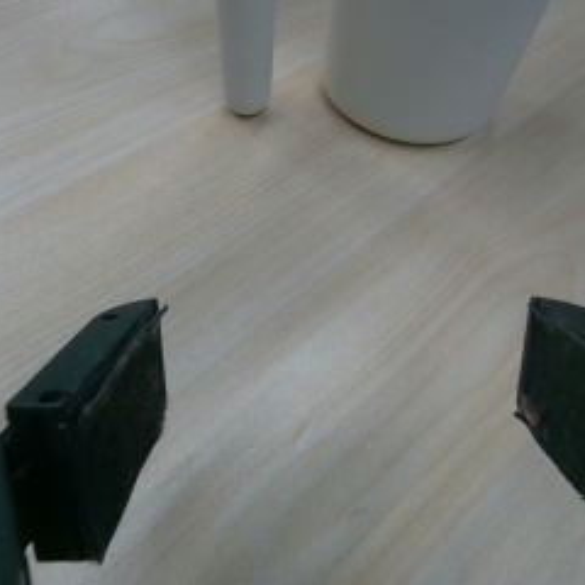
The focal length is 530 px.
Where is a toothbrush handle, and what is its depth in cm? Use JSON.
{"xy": [257, 52], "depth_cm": 17.3}
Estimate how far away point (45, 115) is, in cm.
19.0
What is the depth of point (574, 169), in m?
0.200
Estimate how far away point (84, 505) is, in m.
0.068
